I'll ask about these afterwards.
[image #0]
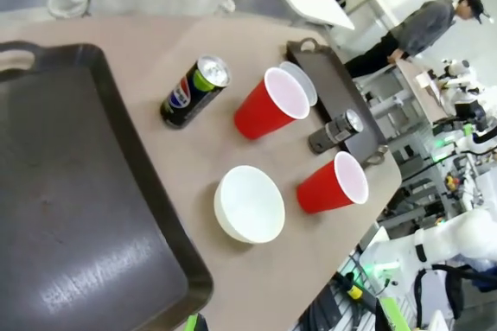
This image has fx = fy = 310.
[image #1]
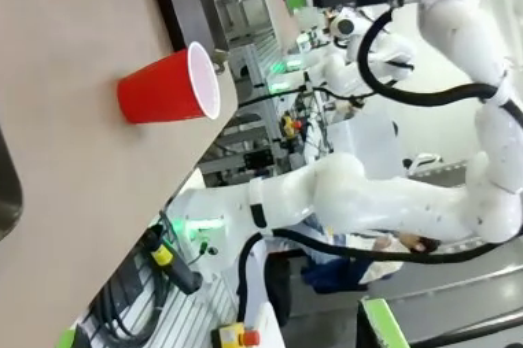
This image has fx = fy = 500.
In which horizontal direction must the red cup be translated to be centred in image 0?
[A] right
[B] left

[B] left

